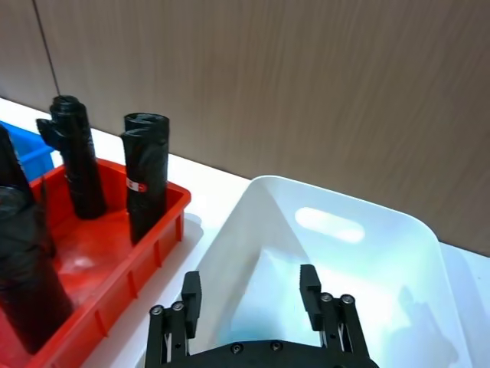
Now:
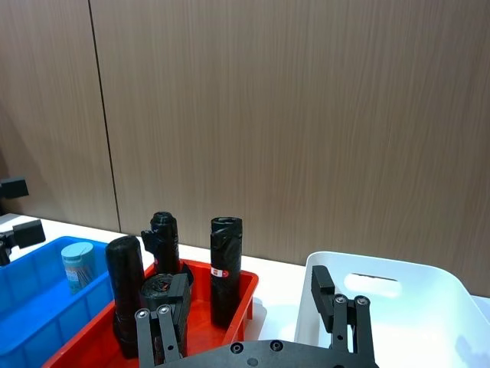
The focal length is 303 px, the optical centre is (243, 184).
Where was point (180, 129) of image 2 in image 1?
out of view
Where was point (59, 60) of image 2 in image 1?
out of view
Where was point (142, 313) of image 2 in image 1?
on the gripper
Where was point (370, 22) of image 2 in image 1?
out of view
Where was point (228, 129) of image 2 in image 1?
out of view
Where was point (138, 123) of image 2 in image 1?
out of view
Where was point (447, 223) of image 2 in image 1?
[448, 159]
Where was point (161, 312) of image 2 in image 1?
on the gripper
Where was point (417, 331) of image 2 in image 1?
[369, 282]
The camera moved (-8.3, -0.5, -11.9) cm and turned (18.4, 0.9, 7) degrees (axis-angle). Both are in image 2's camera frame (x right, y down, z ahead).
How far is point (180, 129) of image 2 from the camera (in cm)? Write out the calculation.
In image 1: out of view, so can't triangulate
Depth ~ 61.7 cm
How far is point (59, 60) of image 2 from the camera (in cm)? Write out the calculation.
In image 1: out of view, so can't triangulate
Depth ~ 65.3 cm
